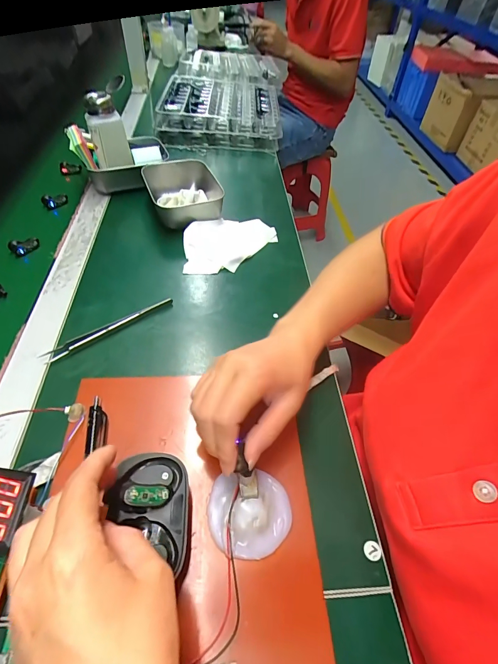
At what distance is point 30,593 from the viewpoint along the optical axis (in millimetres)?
152

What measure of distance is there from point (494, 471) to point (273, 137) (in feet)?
2.16

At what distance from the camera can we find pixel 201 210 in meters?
0.48

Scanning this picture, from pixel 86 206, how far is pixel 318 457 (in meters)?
0.48

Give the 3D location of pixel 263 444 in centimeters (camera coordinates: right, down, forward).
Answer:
(1.1, 8.4, 26.2)

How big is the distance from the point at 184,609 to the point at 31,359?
0.27m

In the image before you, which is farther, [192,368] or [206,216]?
[206,216]

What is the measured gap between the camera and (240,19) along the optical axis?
2.773 feet

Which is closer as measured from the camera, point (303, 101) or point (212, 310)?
point (212, 310)

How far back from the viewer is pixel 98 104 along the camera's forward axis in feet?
1.53

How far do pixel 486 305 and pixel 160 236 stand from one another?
418 millimetres

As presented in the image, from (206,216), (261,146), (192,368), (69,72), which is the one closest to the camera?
(192,368)

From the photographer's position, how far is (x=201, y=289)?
436 millimetres

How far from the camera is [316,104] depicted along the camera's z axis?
115.7cm

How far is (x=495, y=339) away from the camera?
0.709 ft

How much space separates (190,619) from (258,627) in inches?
1.76

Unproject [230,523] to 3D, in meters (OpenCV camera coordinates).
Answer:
(-0.014, 0.140, 0.256)

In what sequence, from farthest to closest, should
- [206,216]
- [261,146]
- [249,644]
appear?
[261,146] → [206,216] → [249,644]

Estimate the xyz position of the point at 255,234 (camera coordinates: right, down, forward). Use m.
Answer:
(0.010, -0.145, 0.518)

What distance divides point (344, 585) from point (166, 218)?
44.9 cm

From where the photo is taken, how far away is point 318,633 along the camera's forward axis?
0.23 m

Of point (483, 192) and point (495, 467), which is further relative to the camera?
point (483, 192)

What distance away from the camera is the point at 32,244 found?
18.12 inches
